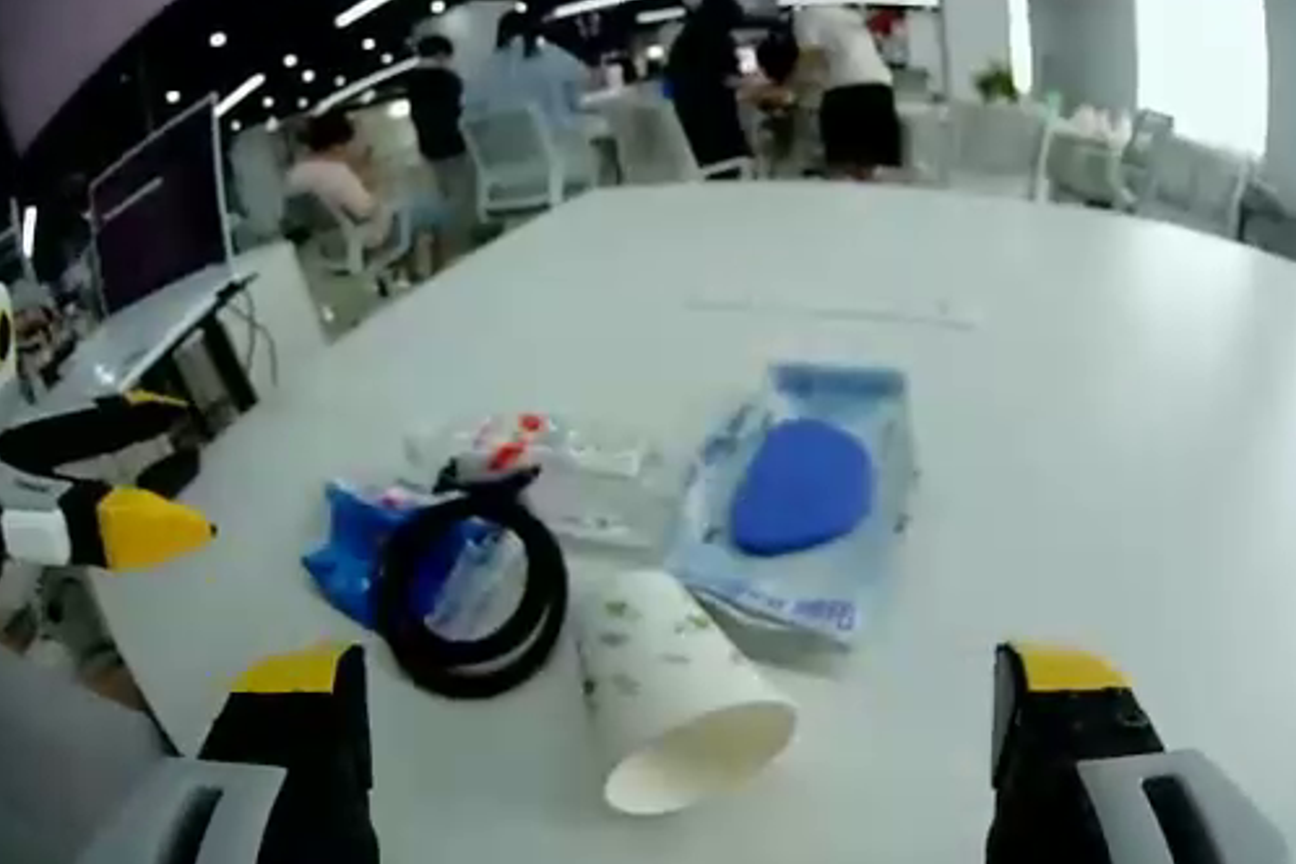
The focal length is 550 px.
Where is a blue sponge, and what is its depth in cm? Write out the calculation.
Pixel: (805, 487)
Endpoints: (740, 486), (870, 486)
Size in the image = 870 - 740 = 130 px
Physical size ≈ 7.3 cm
Distance from the camera = focal length * physical size / size in the image = 550 * 7.3 / 130 = 30.9 cm
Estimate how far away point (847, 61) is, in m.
2.113
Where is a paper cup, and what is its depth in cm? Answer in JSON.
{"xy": [690, 722], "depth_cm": 14.4}
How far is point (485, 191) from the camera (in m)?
2.416
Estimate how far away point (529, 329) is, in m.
0.557
